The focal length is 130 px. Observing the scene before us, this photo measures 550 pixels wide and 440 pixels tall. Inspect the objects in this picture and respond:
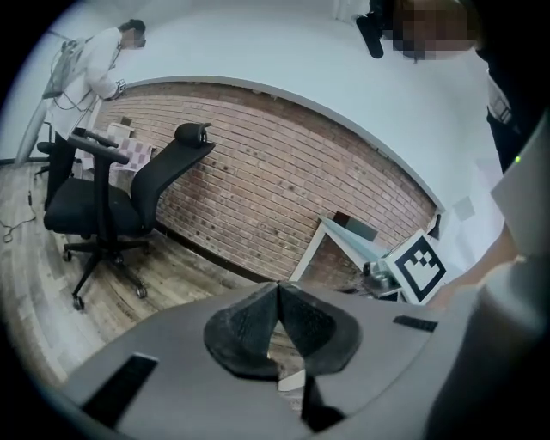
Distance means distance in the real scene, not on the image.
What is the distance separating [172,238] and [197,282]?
1.810 ft

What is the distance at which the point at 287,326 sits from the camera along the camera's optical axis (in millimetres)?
90

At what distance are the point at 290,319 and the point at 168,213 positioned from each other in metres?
1.364

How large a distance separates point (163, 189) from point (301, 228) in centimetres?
90.2

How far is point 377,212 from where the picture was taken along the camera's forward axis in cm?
91.2

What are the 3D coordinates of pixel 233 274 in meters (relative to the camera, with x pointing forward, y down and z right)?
(1.029, 0.496, -0.376)

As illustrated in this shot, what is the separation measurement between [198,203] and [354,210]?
1.248 metres

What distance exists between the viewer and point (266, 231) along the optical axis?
0.977 metres

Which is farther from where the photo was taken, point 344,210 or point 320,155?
point 344,210

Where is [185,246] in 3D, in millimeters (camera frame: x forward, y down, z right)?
(1028, 267, -841)

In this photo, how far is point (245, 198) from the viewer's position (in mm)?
936

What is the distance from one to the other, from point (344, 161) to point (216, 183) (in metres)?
0.971

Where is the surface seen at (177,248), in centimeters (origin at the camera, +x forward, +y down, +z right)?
(96.3, 28.0, -87.9)

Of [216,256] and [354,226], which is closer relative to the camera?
[354,226]

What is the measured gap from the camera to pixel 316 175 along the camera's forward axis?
884mm

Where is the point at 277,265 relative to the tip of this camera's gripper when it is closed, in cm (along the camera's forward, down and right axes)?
(92.0, 34.4, -0.6)

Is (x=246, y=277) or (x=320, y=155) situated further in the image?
(x=246, y=277)

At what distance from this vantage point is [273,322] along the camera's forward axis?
0.094 metres

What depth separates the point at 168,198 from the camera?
37.86 inches

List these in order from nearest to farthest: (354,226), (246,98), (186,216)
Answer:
1. (354,226)
2. (246,98)
3. (186,216)

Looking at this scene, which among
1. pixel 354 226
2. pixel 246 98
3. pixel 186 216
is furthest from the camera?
pixel 186 216

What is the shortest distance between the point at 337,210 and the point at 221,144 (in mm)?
1013

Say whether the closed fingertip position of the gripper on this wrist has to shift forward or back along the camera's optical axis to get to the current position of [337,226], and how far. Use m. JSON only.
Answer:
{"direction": "forward", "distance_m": 0.569}

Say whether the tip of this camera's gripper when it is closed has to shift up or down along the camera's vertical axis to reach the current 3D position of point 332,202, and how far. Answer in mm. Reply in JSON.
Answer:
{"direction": "up", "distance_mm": 163}

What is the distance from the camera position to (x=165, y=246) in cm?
90.5

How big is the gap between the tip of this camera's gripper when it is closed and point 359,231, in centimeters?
80.5

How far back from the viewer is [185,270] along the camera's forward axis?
2.674ft
